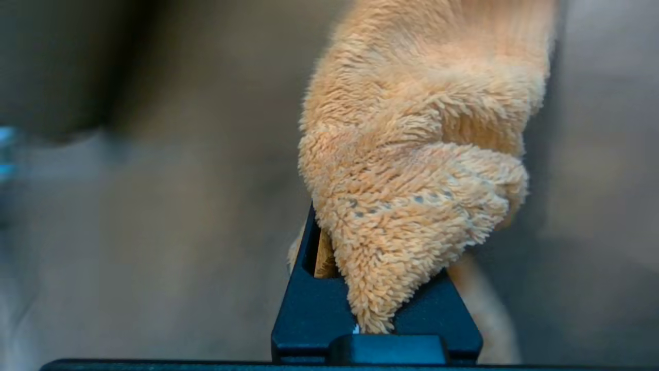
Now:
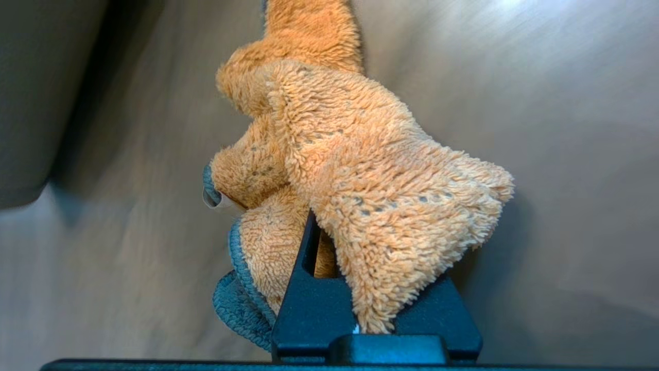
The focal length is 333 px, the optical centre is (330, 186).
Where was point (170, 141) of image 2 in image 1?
[211, 76]
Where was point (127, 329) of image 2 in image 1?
[177, 243]
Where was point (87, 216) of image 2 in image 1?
[136, 153]
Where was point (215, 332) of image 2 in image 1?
[254, 230]
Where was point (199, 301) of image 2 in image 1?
[240, 207]
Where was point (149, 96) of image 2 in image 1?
[191, 38]
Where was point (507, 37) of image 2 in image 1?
out of view
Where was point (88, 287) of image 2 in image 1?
[140, 214]
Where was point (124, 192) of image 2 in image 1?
[170, 126]
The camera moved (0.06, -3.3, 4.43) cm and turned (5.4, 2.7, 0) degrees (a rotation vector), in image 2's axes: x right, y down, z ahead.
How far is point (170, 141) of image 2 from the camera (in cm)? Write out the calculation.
Match in image 1: (211, 76)
Lens distortion: small
With the camera's turn undone = (211, 76) rotated by (-5.4, -2.7, 0) degrees = (196, 108)
Parallax in y = 108 - 141 = -33 px
Pixels from centre = 108 - 186 = -78 px
Depth = (focal length * move down - pixels from centre * move ahead) / parallax = (333 * (-3.3) - (-78) * 4.43) / (-33) = (-1098.9 - (-345.54)) / (-33) = -753.36 / (-33) = 22.8 cm
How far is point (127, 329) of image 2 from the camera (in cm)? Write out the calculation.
Match in image 1: (177, 243)
Lens distortion: small
With the camera's turn undone = (177, 243) rotated by (-5.4, -2.7, 0) degrees = (154, 278)
Parallax in y = 278 - 329 = -51 px
Pixels from centre = 278 - 186 = 92 px
Depth = (focal length * move down - pixels from centre * move ahead) / parallax = (333 * (-3.3) - 92 * 4.43) / (-51) = (-1098.9 - 407.56) / (-51) = -1506.46 / (-51) = 29.5 cm
